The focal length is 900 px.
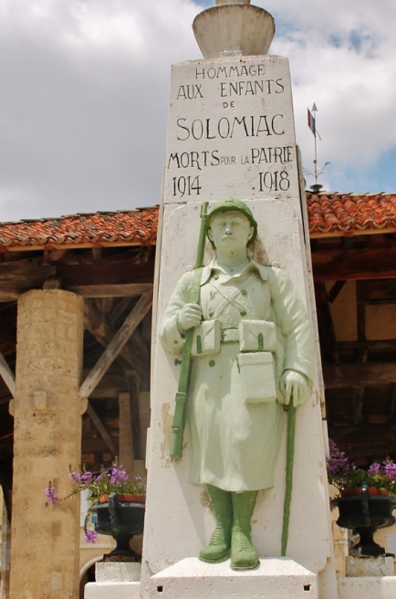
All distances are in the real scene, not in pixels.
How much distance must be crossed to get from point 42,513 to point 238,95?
211 inches

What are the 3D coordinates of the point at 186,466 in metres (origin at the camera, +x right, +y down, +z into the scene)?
(-0.05, 0.79, 4.23)

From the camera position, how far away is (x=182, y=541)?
13.5ft

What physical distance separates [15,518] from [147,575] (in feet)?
17.3

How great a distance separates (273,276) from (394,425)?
12.4m

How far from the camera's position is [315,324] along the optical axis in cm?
468

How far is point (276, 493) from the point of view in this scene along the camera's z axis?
4.12 meters

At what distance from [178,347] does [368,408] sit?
1268cm

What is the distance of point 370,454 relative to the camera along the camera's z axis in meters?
17.3

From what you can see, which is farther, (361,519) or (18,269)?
(18,269)

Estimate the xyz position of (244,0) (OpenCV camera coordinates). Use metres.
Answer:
(0.27, -1.74, 5.41)

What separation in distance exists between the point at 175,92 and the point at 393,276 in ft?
18.1

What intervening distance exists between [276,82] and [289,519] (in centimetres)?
238

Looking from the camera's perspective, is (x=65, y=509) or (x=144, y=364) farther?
(x=144, y=364)

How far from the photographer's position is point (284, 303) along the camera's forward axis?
4.35m

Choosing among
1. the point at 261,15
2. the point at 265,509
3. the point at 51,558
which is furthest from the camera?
the point at 51,558

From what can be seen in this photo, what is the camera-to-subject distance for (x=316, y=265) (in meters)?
9.94

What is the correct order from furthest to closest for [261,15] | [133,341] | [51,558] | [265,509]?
[133,341]
[51,558]
[261,15]
[265,509]

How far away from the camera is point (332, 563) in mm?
4065

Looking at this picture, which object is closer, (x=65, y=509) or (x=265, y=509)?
(x=265, y=509)

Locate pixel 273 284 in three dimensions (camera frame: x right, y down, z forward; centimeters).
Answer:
(36, -7, 440)

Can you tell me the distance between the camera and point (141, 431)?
12.9m

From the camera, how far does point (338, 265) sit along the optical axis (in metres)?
10.00
